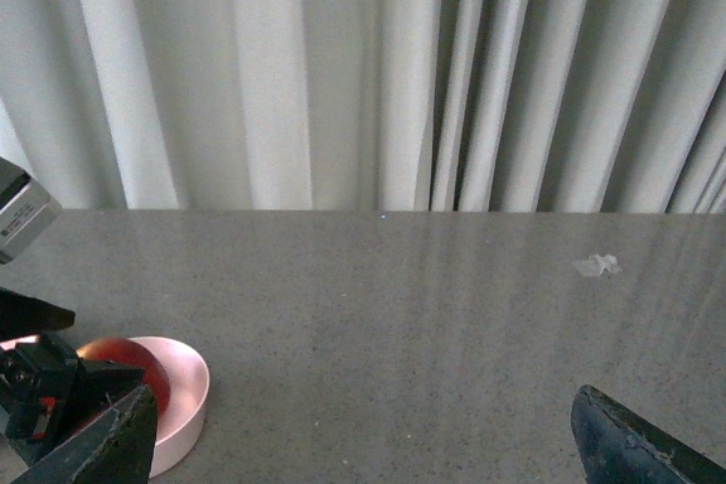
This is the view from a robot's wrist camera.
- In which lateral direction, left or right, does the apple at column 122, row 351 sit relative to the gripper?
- Left.
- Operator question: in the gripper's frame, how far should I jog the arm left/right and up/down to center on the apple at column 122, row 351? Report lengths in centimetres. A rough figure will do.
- 16 cm left; 16 cm down.
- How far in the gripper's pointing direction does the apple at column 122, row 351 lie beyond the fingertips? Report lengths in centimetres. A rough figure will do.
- 22 cm.
